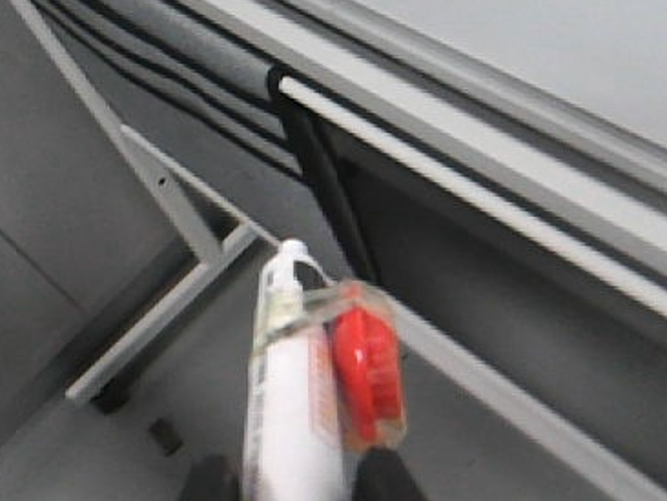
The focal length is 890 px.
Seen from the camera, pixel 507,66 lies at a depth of 337 mm.
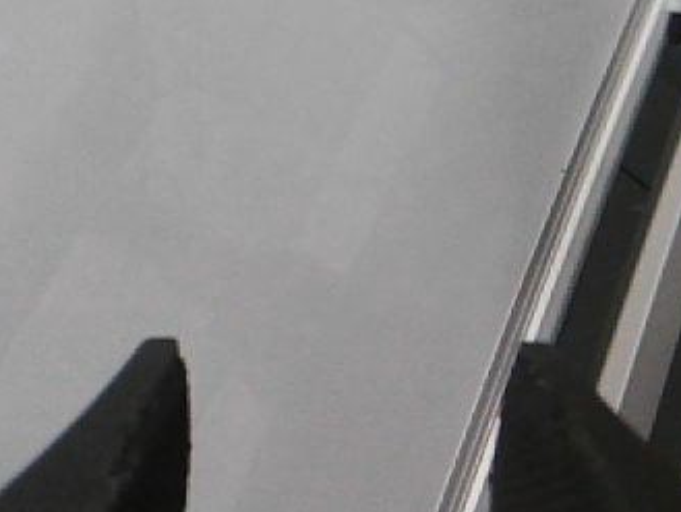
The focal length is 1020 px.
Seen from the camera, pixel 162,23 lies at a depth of 294 mm.
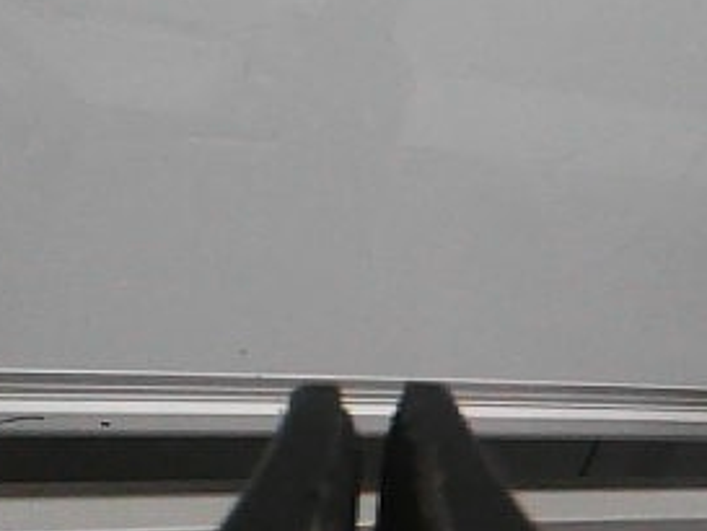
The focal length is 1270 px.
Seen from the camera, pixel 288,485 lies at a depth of 94 mm.
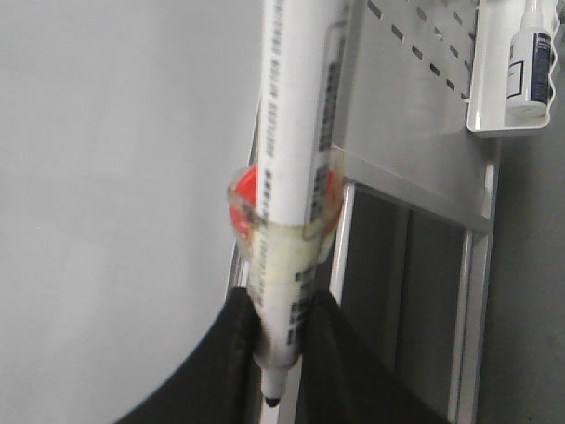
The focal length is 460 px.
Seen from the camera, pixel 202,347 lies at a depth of 86 mm.
